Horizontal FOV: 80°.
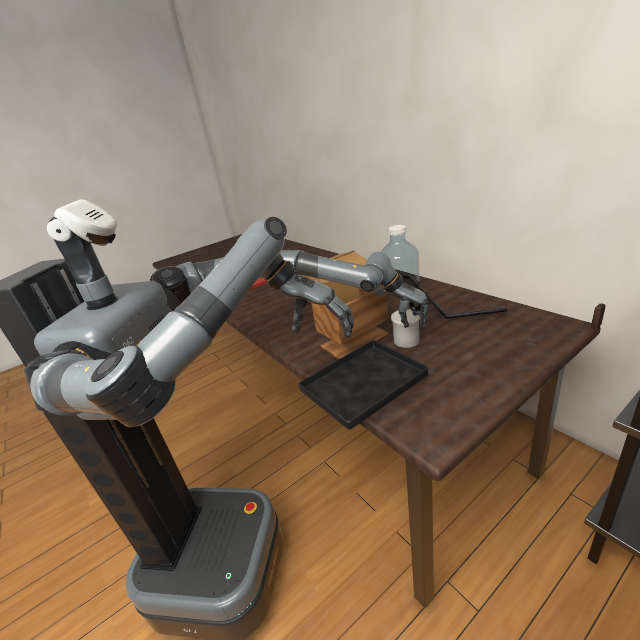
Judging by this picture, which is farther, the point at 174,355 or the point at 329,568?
the point at 329,568

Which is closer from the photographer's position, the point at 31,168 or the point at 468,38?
the point at 468,38

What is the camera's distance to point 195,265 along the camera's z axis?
3.606 feet

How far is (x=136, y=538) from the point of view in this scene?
1197 mm

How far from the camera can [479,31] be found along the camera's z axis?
1393 mm

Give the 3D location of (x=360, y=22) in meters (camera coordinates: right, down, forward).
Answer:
(0.192, -1.407, 1.781)

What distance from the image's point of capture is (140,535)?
1184mm

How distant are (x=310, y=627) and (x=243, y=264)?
1.299m

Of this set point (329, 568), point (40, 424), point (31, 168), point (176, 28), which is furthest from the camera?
point (176, 28)

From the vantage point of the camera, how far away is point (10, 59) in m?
2.675

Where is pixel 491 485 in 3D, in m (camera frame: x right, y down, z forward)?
(0.734, 0.708, 1.610)

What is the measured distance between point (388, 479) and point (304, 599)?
23.17 inches

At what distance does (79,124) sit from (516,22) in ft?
10.373

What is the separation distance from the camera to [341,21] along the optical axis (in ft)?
6.119

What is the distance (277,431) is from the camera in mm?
2086

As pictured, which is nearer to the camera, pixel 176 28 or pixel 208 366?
pixel 208 366

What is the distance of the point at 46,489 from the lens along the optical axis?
1.974 metres

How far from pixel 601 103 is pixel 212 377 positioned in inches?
96.50

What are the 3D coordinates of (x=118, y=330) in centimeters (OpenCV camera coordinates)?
(-43.9, 2.3, 82.0)

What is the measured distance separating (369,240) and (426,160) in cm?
64.8

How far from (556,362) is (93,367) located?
1.156m

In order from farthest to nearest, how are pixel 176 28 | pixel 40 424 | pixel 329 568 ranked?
pixel 176 28 → pixel 40 424 → pixel 329 568

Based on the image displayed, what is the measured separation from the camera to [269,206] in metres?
3.205
